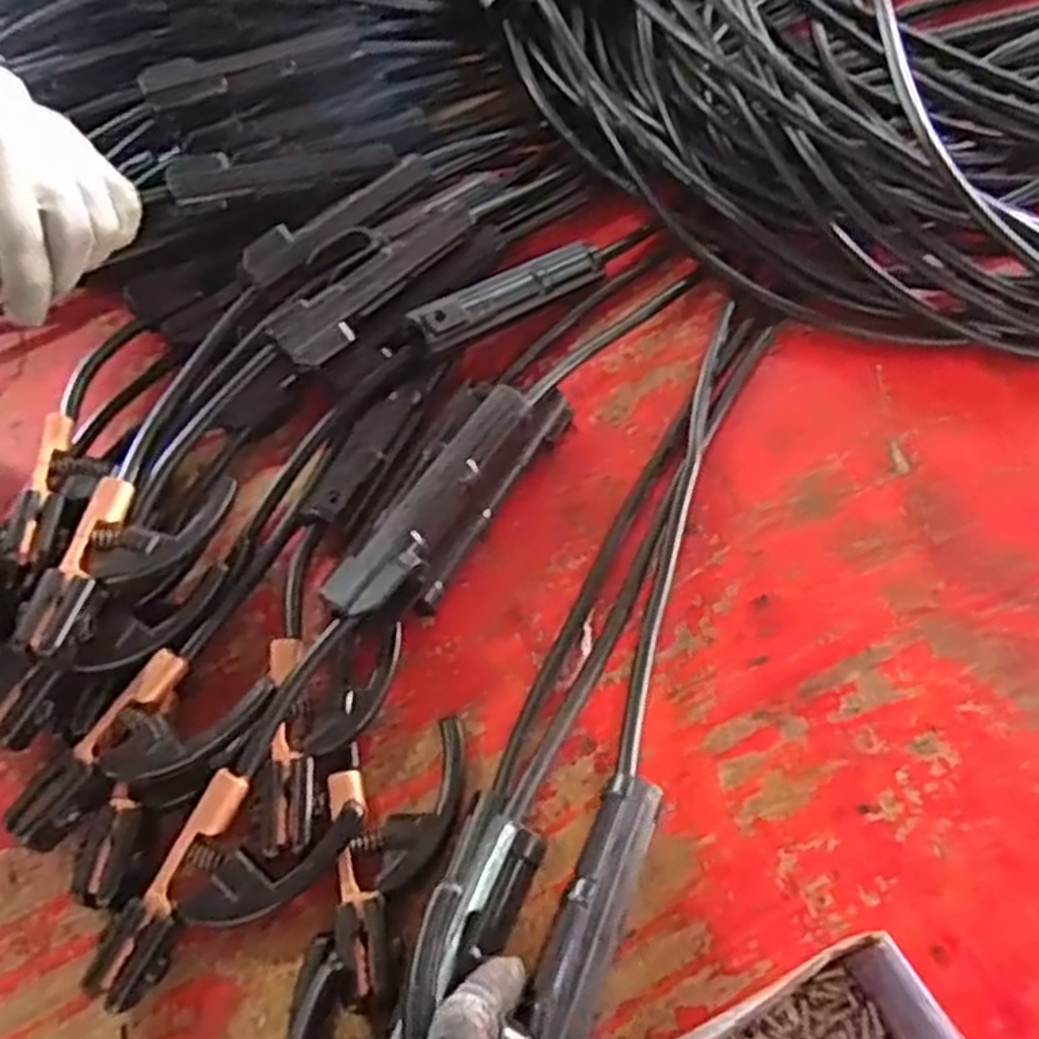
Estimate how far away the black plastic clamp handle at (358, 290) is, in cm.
53.5
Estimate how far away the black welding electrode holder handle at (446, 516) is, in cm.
48.5
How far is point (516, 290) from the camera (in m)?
0.548
